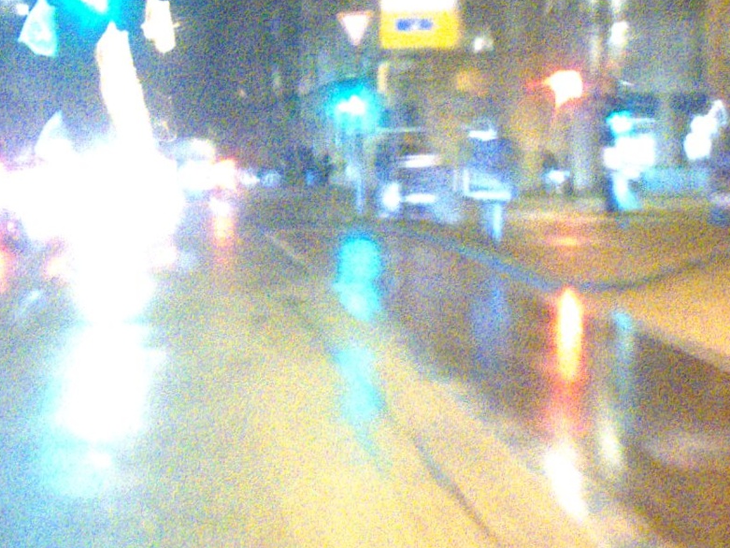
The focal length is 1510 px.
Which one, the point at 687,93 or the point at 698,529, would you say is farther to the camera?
the point at 687,93

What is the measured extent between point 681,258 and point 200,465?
43.0 ft

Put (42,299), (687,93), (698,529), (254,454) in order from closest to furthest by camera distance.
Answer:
(698,529) < (254,454) < (42,299) < (687,93)

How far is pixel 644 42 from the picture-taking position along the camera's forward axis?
64.2 meters

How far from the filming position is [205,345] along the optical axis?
12.0 m

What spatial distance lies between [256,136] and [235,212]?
354 centimetres

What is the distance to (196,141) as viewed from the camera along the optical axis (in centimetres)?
3876

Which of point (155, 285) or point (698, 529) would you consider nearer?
point (698, 529)

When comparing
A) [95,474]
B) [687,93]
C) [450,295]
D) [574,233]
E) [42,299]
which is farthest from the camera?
[687,93]

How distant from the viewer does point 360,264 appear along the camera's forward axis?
36377mm

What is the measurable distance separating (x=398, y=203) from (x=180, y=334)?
1952 centimetres

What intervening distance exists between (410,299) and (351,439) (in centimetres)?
2174

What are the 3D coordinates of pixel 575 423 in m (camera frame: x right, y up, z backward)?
(1.14, -0.77, -8.45)

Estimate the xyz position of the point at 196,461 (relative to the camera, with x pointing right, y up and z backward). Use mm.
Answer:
(-827, -876, -7455)

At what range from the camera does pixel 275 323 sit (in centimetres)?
1395

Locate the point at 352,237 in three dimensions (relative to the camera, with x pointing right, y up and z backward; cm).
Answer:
(-25, 67, -2952)

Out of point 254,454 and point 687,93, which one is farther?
point 687,93

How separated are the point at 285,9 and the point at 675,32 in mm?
32145

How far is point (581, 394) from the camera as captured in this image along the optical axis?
9580mm

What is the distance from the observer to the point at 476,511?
21.3 feet

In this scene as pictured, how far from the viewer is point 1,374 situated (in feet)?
34.5

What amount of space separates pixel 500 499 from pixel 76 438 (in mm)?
2533

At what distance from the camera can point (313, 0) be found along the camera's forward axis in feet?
117
